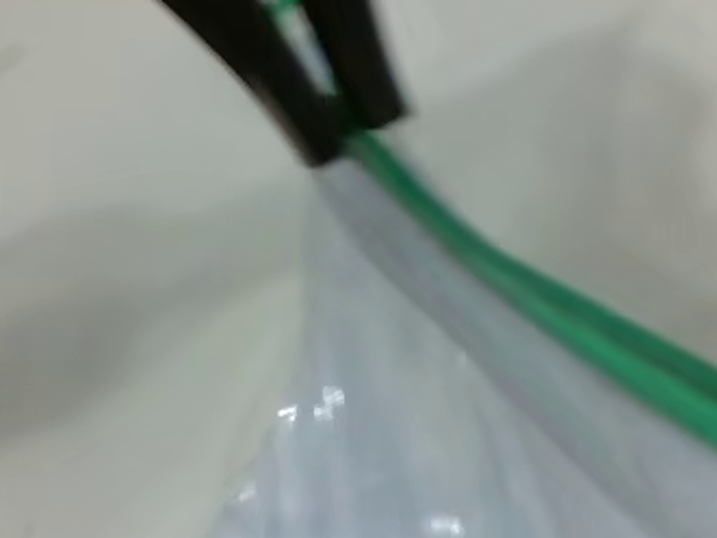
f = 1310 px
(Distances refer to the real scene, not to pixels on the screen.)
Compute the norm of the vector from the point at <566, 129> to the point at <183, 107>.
From the point at <566, 129> to the point at <183, 107> it is 7.8 inches.
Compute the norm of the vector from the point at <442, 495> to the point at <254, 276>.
From the point at <442, 495> to the point at <254, 276> it is 5.7 inches.
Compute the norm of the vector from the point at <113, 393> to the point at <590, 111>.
From the point at <113, 393> to the point at <590, 111> it is 7.9 inches.
